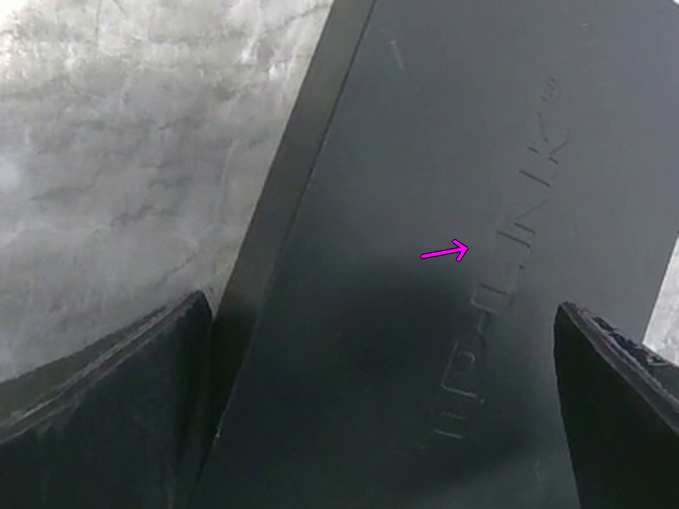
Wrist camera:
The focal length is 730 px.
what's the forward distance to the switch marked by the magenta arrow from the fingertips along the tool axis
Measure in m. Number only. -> 0.012
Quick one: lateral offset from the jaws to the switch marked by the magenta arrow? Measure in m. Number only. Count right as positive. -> +0.018
